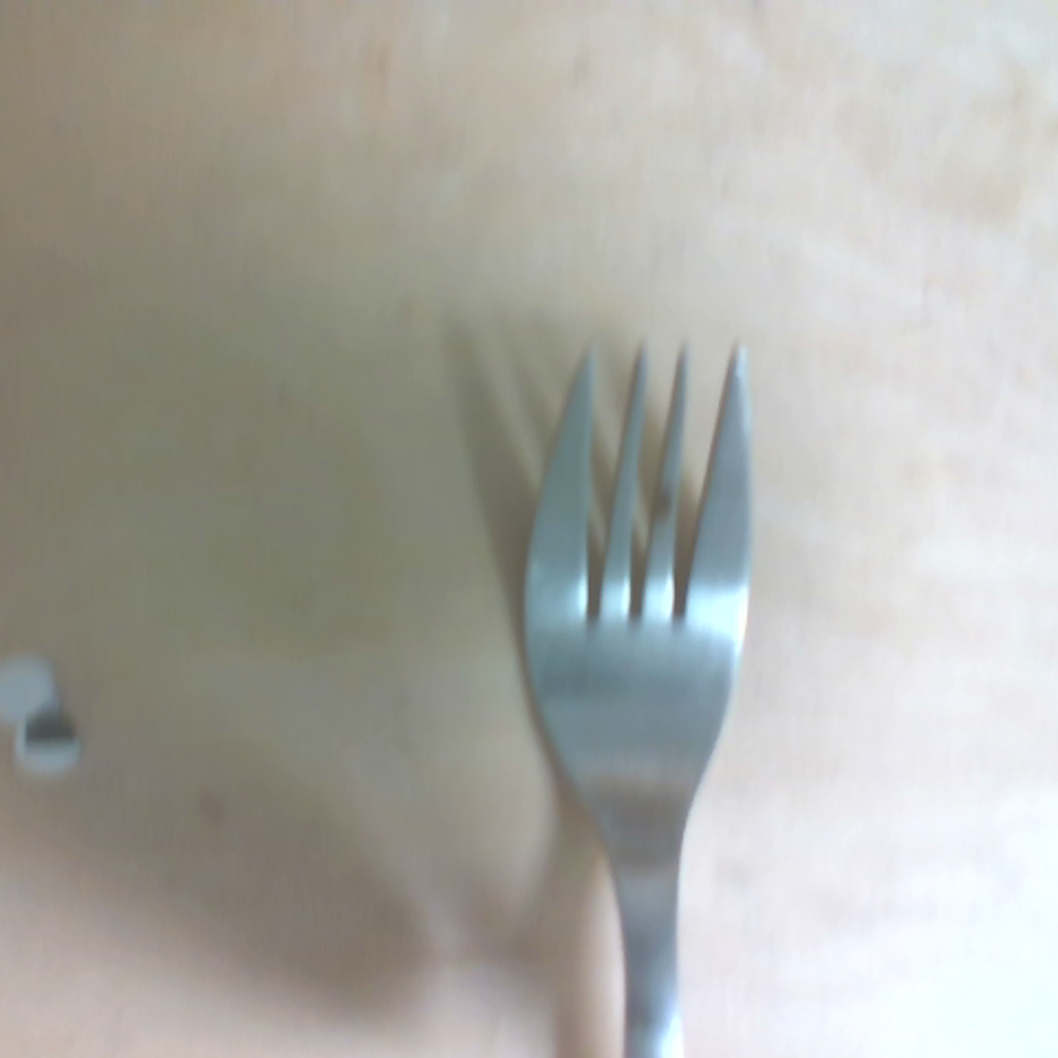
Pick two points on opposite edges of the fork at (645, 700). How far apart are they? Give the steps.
Physical size ≈ 2.4 cm
Endpoints: (535, 695), (727, 705)
Size in pixels = √((727 − 535)² + (705 − 695)²) = 192 px
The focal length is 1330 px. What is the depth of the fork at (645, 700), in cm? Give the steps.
Distance from the camera = focal length × physical size / size in pixels = 1330 × 2.4 / 192 = 16.6 cm
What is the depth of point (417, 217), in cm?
17.5
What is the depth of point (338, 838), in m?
0.172
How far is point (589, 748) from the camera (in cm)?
17.0
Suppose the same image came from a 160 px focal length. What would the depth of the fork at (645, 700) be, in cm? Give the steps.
Distance from the camera = focal length × physical size / size in pixels = 160 × 2.4 / 192 = 2.0 cm
